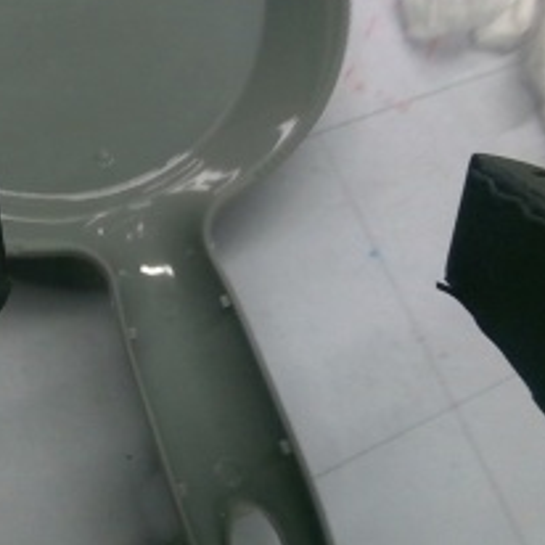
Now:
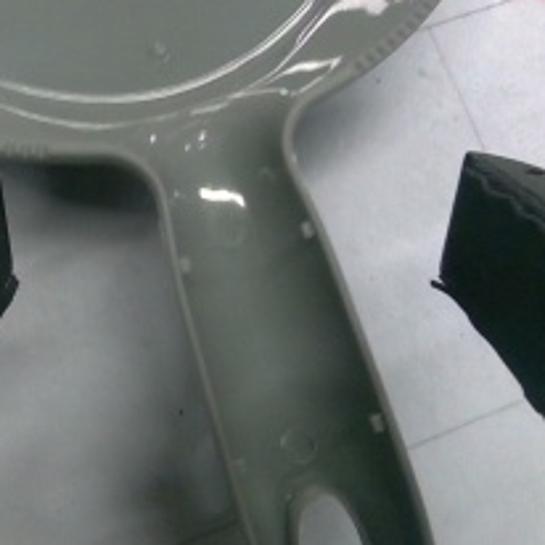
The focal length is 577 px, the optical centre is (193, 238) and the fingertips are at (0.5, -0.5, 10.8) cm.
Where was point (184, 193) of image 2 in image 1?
[128, 273]
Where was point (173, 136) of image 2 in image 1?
[116, 227]
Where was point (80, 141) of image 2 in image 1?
[38, 233]
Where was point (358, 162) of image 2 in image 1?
[267, 242]
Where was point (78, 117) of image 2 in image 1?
[35, 214]
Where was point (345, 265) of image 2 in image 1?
[256, 328]
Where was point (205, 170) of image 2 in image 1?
[143, 254]
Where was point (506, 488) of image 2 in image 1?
[397, 504]
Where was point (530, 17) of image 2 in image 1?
[395, 124]
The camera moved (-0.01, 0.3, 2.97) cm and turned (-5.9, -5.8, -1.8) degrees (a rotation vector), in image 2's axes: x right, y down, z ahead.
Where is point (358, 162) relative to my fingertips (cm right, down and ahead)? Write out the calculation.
Same point in image 1: (267, 242)
Lens distortion: small
Corrected for the turn = (267, 242) rotated by (5.9, 5.8, 1.8) degrees = (329, 185)
Parallax in x = 329 − 358 = -29 px
Pixels from centre = 329 − 193 = 136 px
Depth = (focal length × move right − pixels from centre × move ahead) / parallax = (577 × (-0.01) − 136 × 2.97) / (-29) = (-5.77 − 403.92) / (-29) = -409.69 / (-29) = 14.1 cm
Right of the camera = (x − centre x) × depth / focal length = (358 − 193) × 14.1 / 577 = 4.0 cm
Down from the camera = (y − centre y) × depth / focal length = (162 − 238) × 14.1 / 577 = -1.9 cm
From the fingertips = (right, down, depth) − fingertips = (4.0, -1.9, 14.1) − (0.5, -0.5, 10.8) = (3.5, -1.4, 3.3) cm
Would the fingertips close on that exact spot? no
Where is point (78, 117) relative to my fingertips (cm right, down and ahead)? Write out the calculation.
Same point in image 1: (35, 214)
Lens distortion: small
Corrected for the turn = (35, 214) rotated by (5.9, 5.8, 1.8) degrees = (97, 151)
Parallax in y = 151 − 117 = 34 px
Pixels from centre = 151 − 238 = -87 px
Depth = (focal length × move down − pixels from centre × move ahead) / parallax = (577 × 0.3 − (-87) × 2.97) / 34 = (173.1 − (-258.39)) / 34 = 431.49 / 34 = 12.7 cm
Right of the camera = (x − centre x) × depth / focal length = (78 − 193) × 12.7 / 577 = -2.5 cm
Down from the camera = (y − centre y) × depth / focal length = (117 − 238) × 12.7 / 577 = -2.7 cm
From the fingertips = (right, down, depth) − fingertips = (-2.5, -2.7, 12.7) − (0.5, -0.5, 10.8) = (-3.0, -2.2, 1.9) cm
Would the fingertips close on that exact spot? no
